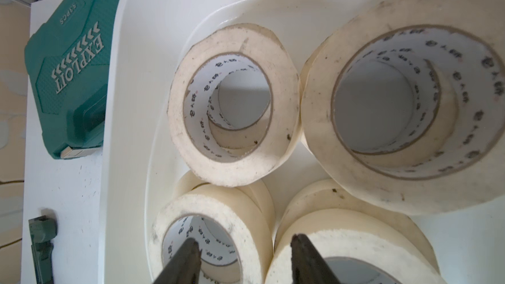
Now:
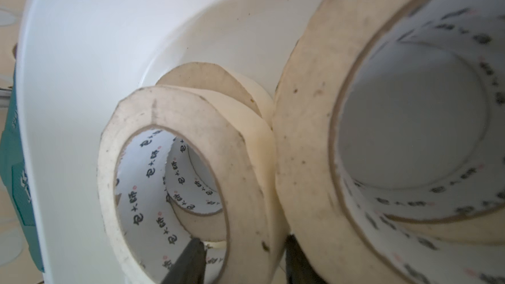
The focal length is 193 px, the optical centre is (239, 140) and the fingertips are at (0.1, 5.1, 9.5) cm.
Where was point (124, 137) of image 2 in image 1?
[212, 53]
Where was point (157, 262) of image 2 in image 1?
[199, 143]
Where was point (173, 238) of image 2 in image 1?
[207, 137]
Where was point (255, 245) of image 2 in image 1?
[283, 136]
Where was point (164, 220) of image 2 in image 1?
[203, 124]
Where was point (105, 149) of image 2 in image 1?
[192, 56]
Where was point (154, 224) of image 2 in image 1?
[198, 123]
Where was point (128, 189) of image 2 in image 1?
[194, 90]
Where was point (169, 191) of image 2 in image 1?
[208, 109]
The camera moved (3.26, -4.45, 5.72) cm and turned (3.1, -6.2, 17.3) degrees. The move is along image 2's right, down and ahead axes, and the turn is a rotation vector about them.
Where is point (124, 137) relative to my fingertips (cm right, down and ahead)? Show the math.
In image 1: (212, 53)
Lens distortion: small
Without the rotation = (212, 53) rotated by (-3.1, 6.2, -17.3) degrees = (211, 75)
Shift in x = 211 - 124 = 87 px
Pixels from centre = 211 - 239 = -28 px
Depth = (focal length * move right - pixels from centre * move ahead) / shift = (193 * 3.26 - (-28) * 5.72) / 87 = (629.18 - (-160.16)) / 87 = 789.34 / 87 = 9.1 cm
Right of the camera = (x - centre x) * depth / focal length = (124 - 239) * 9.1 / 193 = -5.4 cm
Down from the camera = (y - centre y) * depth / focal length = (137 - 140) * 9.1 / 193 = -0.1 cm
From the fingertips = (right, down, depth) - fingertips = (-5.4, -0.1, 9.1) - (0.1, 5.1, 9.5) = (-5.5, -5.2, -0.4) cm
If I closed now, would that point be between the fingertips? no
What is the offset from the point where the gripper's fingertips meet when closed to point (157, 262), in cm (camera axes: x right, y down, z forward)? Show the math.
In image 1: (199, 143)
Lens distortion: small
Without the rotation = (199, 143) rotated by (-3.1, 6.2, -17.3) degrees = (224, 162)
Shift in y = 162 - 262 = -100 px
Pixels from centre = 162 - 140 = 22 px
Depth = (focal length * move down - pixels from centre * move ahead) / shift = (193 * (-4.45) - 22 * 5.72) / (-100) = (-858.85 - 125.84) / (-100) = -984.69 / (-100) = 9.8 cm
Right of the camera ~ -4.2 cm
Down from the camera ~ 5.9 cm
From the fingertips = (right, down, depth) - fingertips = (-4.2, 5.9, 9.8) - (0.1, 5.1, 9.5) = (-4.3, 0.8, 0.3) cm
If I closed now, would that point be between the fingertips? maybe
